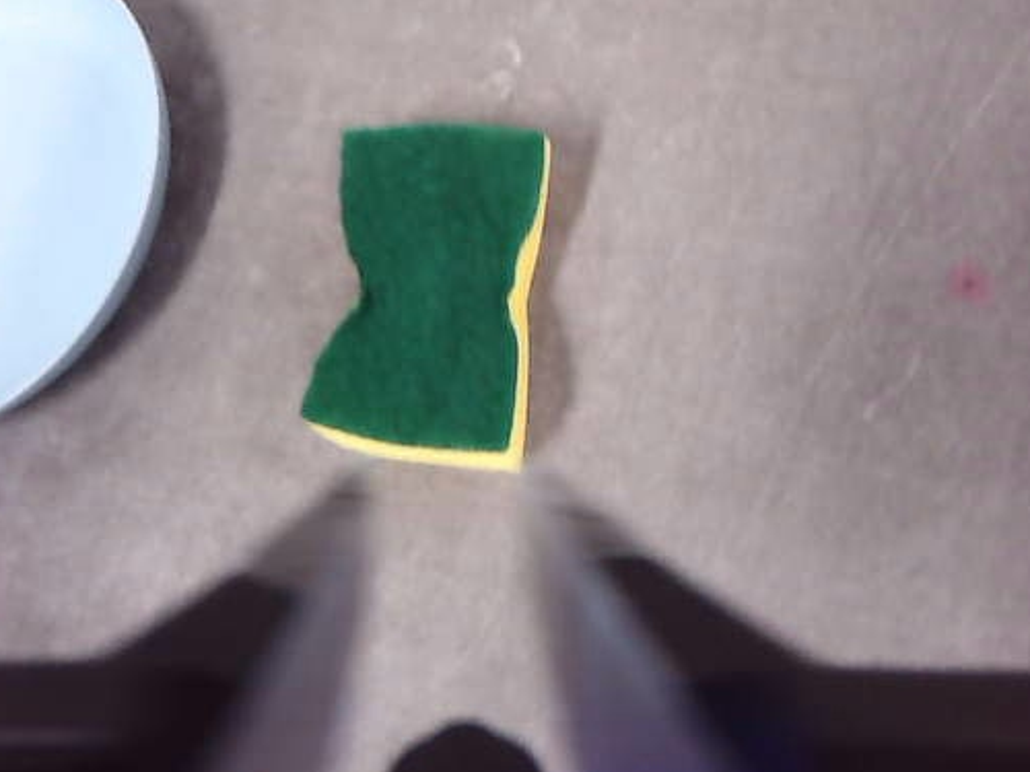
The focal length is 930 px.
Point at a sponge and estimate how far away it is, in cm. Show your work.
Location: (419, 379)
Opposite edges: (411, 459), (441, 125)
Span in the image = sqrt((441 - 411)^2 + (459 - 125)^2) = 335 px
Real span: about 10.1 cm
Depth = focal length * real span / span in the image = 930 * 10.1 / 335 = 28.0 cm
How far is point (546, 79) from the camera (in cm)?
32.1
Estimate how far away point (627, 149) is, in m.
0.306
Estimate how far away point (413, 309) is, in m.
0.278
